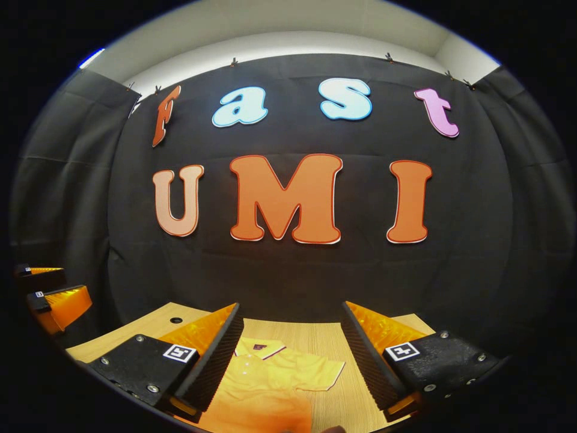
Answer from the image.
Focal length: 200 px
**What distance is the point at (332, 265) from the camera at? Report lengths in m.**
0.59 metres.

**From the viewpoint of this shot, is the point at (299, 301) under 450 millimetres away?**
No.

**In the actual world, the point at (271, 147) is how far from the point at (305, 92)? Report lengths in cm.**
26 centimetres.

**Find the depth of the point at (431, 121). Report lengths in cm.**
46 centimetres.

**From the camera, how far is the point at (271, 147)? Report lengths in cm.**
58 centimetres.

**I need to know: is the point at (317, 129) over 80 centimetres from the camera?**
No.

